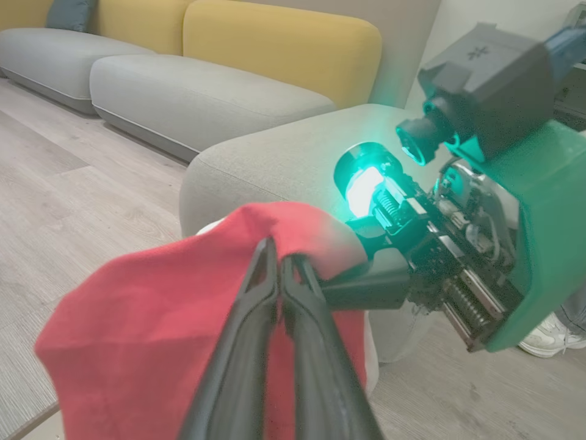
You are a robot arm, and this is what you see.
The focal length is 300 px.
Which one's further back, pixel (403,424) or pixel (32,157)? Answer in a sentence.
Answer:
Pixel (32,157) is further away.
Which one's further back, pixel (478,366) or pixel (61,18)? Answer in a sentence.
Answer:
Pixel (61,18) is further away.
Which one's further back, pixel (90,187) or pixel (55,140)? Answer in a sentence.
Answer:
Pixel (55,140) is further away.
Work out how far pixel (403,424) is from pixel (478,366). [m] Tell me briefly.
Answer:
Roughly 0.264 m in a straight line.
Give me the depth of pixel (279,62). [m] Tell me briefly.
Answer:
Maybe 1.505 m.
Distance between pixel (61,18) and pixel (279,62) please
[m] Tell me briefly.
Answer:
Around 1.883 m.
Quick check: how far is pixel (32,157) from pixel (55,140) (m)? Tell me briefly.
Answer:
Roughly 0.196 m in a straight line.
